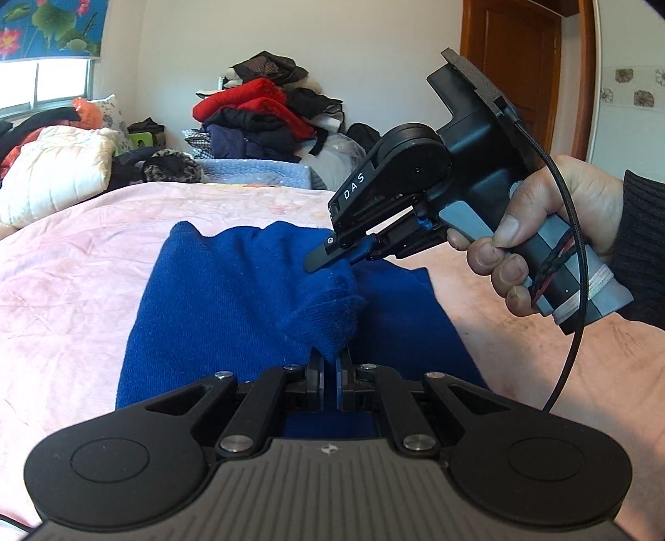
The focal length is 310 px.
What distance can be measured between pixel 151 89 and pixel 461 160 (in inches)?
110.32

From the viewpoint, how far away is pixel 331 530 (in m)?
0.037

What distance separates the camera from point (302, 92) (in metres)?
1.535

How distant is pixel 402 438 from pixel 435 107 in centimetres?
219.7

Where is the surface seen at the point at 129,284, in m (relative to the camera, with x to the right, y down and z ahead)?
(-0.218, 0.006, 0.298)

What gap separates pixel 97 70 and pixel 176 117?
833mm

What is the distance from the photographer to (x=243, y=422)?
0.068 metres

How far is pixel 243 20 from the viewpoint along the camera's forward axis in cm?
162.8

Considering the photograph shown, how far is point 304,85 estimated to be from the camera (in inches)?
64.56

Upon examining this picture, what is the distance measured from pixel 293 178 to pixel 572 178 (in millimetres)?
762

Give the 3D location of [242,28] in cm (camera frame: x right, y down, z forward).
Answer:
(-60.4, -179.0, 165.6)

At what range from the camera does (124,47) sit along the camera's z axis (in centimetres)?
162.0

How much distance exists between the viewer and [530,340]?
0.277 metres

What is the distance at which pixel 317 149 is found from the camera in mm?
1616

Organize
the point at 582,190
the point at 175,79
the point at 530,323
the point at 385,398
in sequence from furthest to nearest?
the point at 175,79 → the point at 530,323 → the point at 582,190 → the point at 385,398

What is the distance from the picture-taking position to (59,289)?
0.874 ft

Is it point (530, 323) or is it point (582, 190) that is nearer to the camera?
point (582, 190)

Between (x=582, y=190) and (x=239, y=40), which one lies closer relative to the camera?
(x=582, y=190)

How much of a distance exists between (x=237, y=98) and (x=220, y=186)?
1.101 meters

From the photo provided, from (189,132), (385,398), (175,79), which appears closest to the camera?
(385,398)

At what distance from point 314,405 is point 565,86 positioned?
2.802 metres

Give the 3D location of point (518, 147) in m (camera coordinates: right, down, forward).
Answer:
(0.101, -0.070, 0.134)
